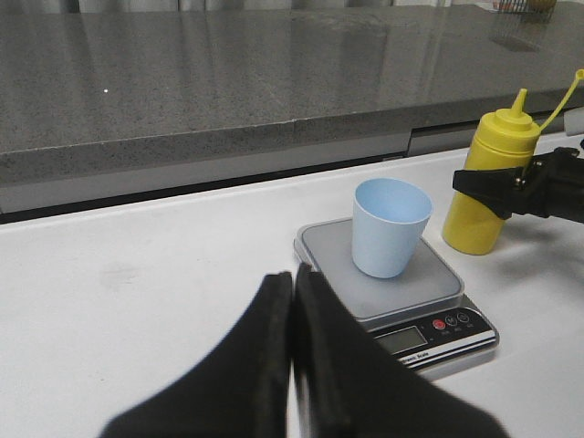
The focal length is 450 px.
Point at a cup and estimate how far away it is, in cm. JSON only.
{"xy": [392, 209], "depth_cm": 45.9}
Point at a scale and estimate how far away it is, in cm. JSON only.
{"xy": [418, 314], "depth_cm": 44.1}
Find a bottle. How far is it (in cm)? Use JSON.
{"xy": [507, 134], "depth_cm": 45.6}
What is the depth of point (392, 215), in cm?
46.0
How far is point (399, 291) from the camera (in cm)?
44.7
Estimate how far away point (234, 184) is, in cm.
65.5
